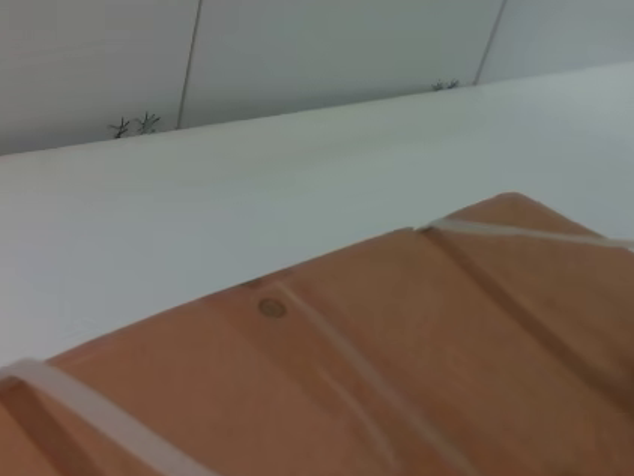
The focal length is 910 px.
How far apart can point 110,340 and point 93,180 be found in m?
0.147

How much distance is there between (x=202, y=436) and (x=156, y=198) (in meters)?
0.192

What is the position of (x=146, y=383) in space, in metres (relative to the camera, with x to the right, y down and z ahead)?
(-0.077, 0.066, 0.414)

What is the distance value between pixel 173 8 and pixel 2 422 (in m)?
0.315

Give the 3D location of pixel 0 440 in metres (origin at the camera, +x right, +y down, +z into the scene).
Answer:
(-0.126, 0.081, 0.366)

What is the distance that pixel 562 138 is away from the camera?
76.6 cm

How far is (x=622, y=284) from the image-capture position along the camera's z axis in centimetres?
59.0

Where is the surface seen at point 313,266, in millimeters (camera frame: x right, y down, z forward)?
(-2, 16, 523)

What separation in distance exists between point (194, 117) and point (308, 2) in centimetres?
11.9

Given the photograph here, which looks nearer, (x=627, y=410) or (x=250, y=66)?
(x=627, y=410)

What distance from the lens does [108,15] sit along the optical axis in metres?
0.565

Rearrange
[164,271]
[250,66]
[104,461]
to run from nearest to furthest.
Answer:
[104,461] → [164,271] → [250,66]

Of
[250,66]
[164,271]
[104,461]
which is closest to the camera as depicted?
[104,461]

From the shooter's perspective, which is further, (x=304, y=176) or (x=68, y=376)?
(x=304, y=176)

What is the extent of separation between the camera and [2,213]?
50.1 cm

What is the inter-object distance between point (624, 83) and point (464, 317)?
0.516 metres

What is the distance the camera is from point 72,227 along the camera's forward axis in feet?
1.651

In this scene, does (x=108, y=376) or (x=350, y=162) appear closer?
(x=108, y=376)

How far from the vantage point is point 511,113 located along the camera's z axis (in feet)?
2.611

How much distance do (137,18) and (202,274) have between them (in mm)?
189

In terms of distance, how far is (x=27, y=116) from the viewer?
568mm

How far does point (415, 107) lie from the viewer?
76.0cm

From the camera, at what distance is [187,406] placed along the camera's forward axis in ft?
1.341
